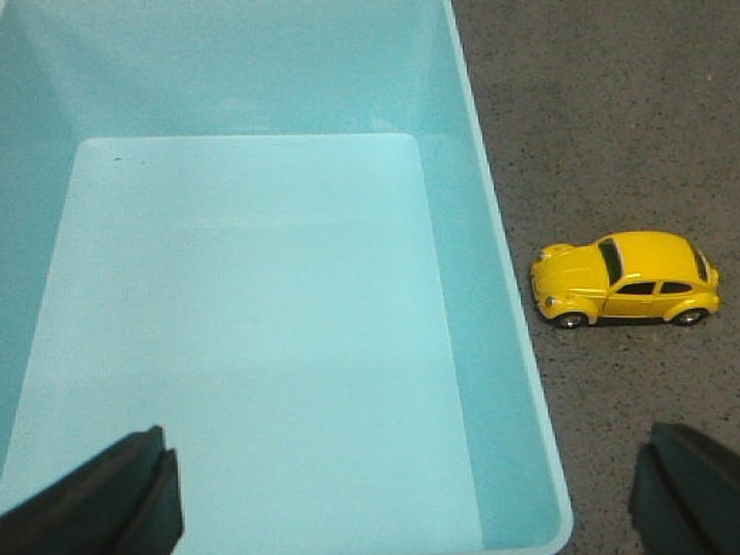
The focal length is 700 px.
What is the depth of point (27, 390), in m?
0.346
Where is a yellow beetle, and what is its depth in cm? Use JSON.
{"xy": [641, 273], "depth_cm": 36.9}
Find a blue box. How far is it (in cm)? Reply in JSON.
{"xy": [226, 234], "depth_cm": 41.0}
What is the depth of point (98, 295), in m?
0.381
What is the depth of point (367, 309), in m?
0.388
